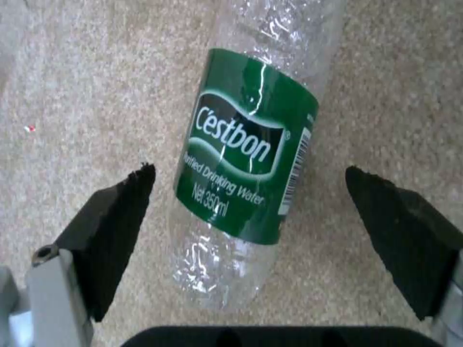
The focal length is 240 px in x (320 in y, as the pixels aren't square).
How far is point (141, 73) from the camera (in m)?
0.203
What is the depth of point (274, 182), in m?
0.103
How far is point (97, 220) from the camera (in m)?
0.080
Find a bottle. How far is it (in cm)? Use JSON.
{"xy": [272, 49], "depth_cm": 10.1}
